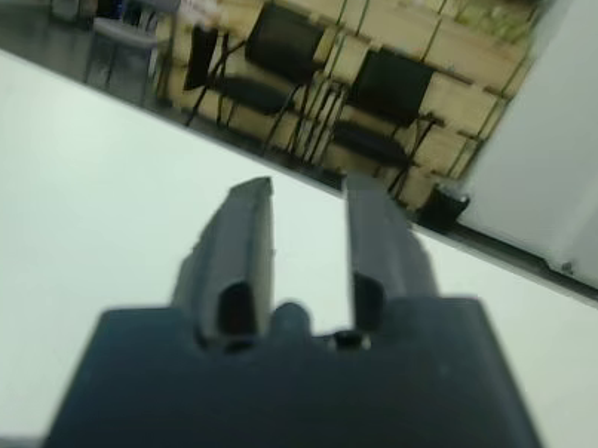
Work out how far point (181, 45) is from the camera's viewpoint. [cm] Measured from the camera, point (181, 45) is 255.7 cm away.
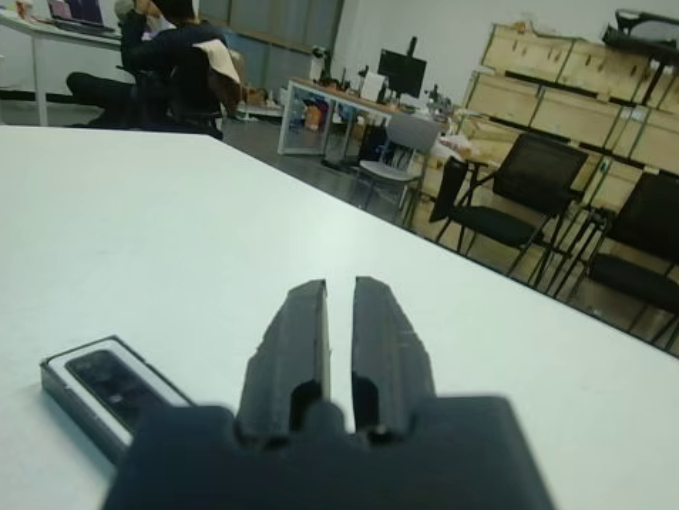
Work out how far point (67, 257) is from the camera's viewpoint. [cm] Measured from the camera, point (67, 257) is 40.3 cm away.
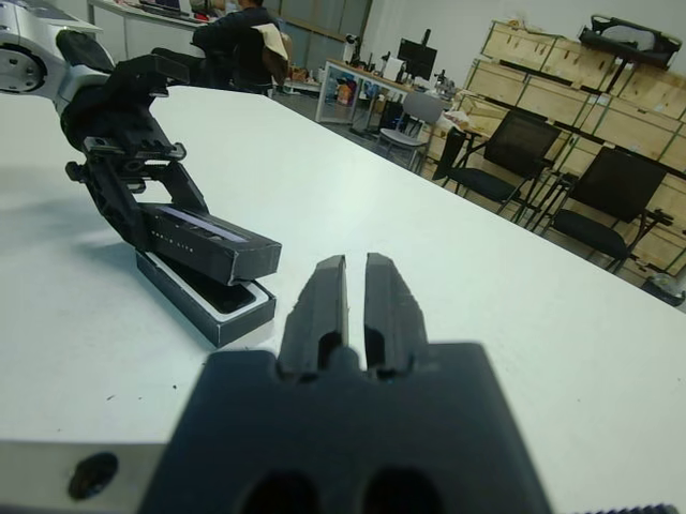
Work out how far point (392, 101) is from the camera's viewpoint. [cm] Measured from the camera, point (392, 101) is 346.4 cm away.
